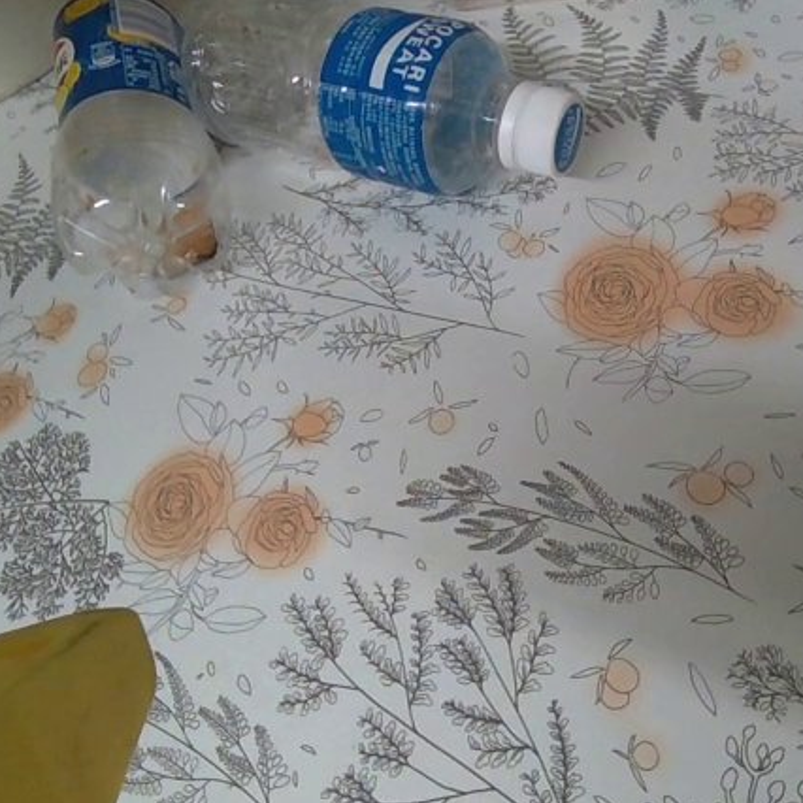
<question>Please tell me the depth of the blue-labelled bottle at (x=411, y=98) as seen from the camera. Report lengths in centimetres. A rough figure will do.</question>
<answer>25 centimetres.</answer>
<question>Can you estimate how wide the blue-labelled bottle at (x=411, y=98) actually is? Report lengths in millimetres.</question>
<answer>60 millimetres.</answer>
